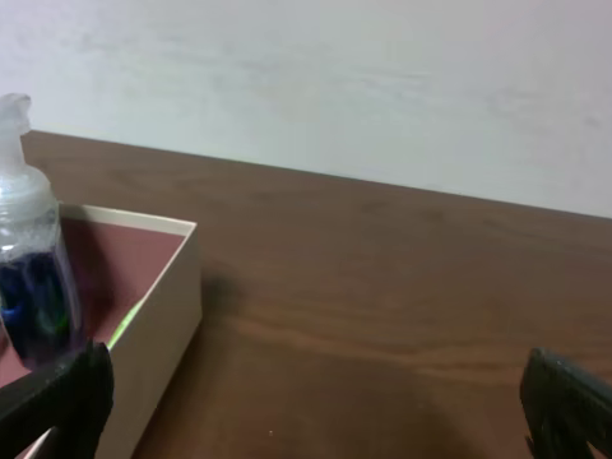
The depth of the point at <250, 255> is 42.3 cm.
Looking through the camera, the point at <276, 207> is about 51.3 cm away.
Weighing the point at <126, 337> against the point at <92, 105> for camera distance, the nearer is the point at <126, 337>.
